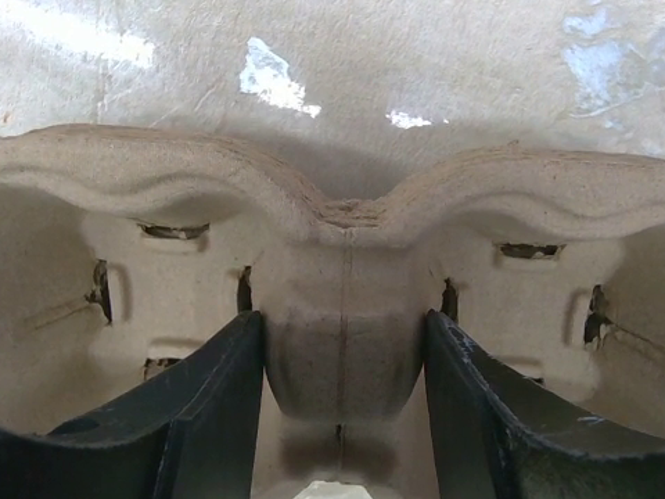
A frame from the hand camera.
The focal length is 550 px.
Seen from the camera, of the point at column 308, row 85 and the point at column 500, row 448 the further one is the point at column 308, row 85.
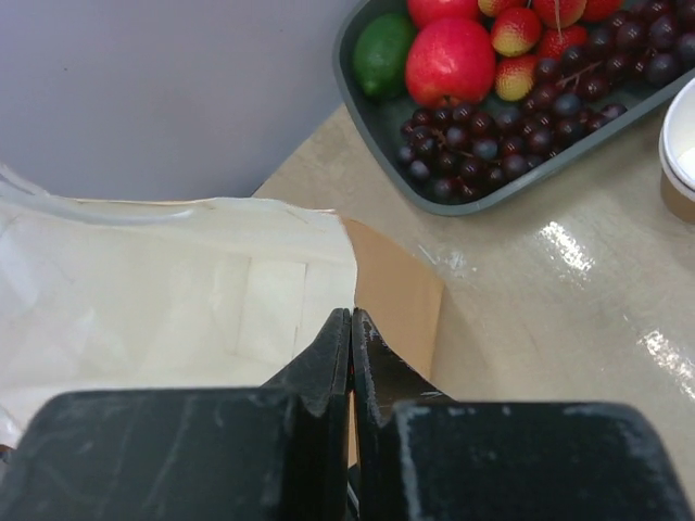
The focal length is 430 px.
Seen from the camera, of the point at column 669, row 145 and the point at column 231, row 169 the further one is the point at column 231, row 169.
